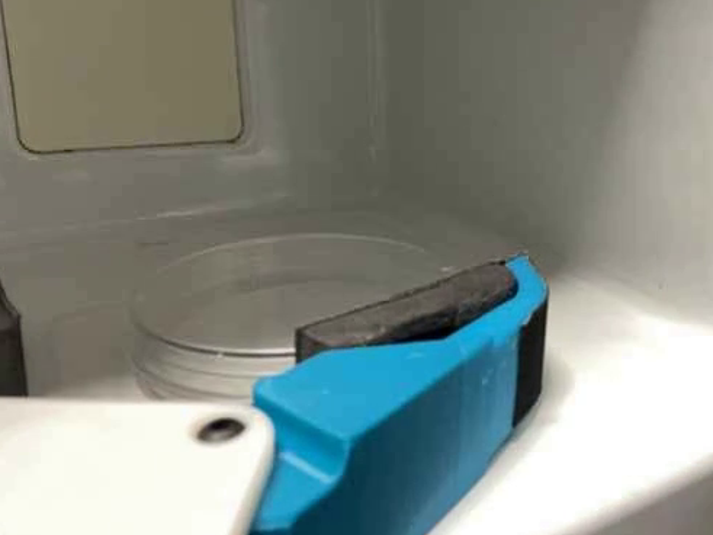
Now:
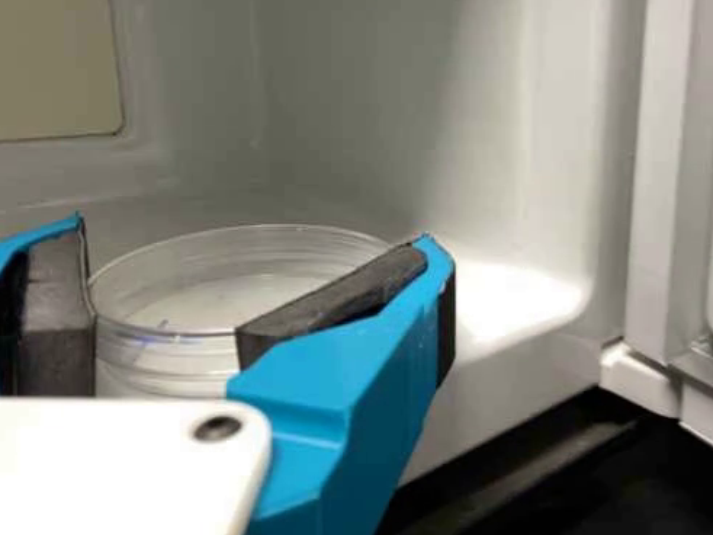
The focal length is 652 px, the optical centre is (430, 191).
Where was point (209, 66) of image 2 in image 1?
[332, 69]
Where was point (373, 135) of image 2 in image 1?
[519, 151]
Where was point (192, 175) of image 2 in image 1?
[309, 187]
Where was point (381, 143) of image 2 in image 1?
[528, 160]
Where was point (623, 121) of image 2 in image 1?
out of view
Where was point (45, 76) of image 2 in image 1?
[164, 79]
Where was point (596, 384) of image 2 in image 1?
out of view
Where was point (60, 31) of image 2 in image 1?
[180, 31]
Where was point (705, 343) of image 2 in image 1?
out of view
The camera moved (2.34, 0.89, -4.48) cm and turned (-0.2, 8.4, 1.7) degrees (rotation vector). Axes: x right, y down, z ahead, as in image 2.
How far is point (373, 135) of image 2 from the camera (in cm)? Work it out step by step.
Match in image 1: (519, 151)
Lens distortion: small
Without the rotation = (519, 151) rotated by (0.2, -8.4, -1.7) degrees = (422, 148)
Disparity in x = 422 − 373 = 49 px
Pixels from centre = 422 − 430 = -8 px
Depth = (focal length × move right − pixels from centre × move ahead) / disparity = (652 × 2.34 − (-8) × (-4.48)) / 49 = (1525.68 − 35.84) / 49 = 1489.84 / 49 = 30.4 cm
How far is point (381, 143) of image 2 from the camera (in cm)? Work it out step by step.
Match in image 1: (528, 160)
Lens distortion: small
Without the rotation = (528, 160) rotated by (0.2, -8.4, -1.7) degrees = (431, 157)
Disparity in x = 431 − 381 = 50 px
Pixels from centre = 431 − 430 = 1 px
Depth = (focal length × move right − pixels from centre × move ahead) / disparity = (652 × 2.34 − 1 × (-4.48)) / 50 = (1525.68 − (-4.48)) / 50 = 1530.16 / 50 = 30.6 cm
